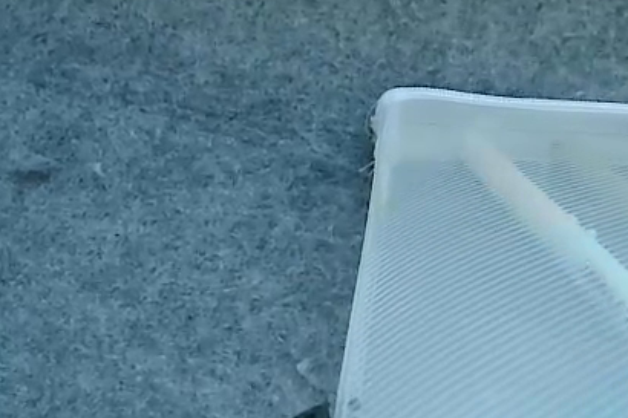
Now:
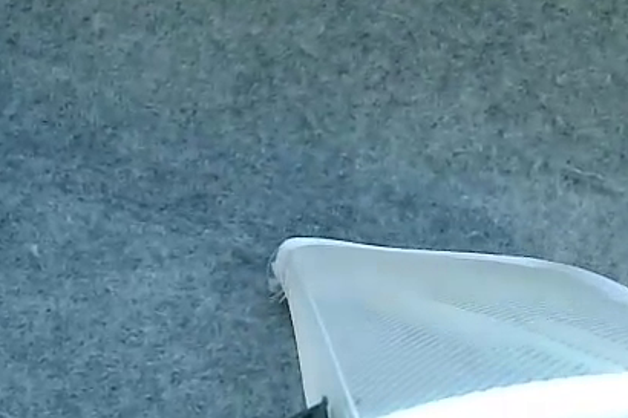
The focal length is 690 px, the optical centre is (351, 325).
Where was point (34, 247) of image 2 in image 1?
[97, 166]
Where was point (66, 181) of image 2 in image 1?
[126, 90]
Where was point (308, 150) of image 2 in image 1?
[393, 43]
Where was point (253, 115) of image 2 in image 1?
[328, 4]
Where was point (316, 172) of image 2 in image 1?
[402, 68]
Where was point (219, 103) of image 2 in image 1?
out of view
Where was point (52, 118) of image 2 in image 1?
[107, 19]
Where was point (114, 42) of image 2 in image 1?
out of view
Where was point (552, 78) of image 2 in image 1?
out of view
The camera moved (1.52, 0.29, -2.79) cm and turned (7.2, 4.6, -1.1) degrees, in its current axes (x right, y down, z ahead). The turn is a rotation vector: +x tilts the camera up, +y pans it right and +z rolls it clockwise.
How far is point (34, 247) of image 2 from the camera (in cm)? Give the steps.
Same point in image 1: (97, 166)
Lens distortion: small
Corrected for the turn = (97, 166) rotated by (-7.2, -4.6, 1.1) degrees = (41, 246)
Shift in x = 41 - 34 = 7 px, too small to triangulate
Estimated depth: about 31.2 cm
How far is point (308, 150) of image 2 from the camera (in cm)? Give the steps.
Same point in image 1: (393, 43)
Lens distortion: small
Corrected for the turn = (393, 43) rotated by (-7.2, -4.6, 1.1) degrees = (341, 140)
Shift in x = 341 - 308 = 33 px
Pixels from centre = 341 - 351 = -10 px
Depth = (focal length * move right - pixels from centre * move ahead) / shift = (690 * 1.52 - (-10) * (-2.79)) / 33 = (1048.8 - 27.9) / 33 = 1020.9 / 33 = 30.9 cm
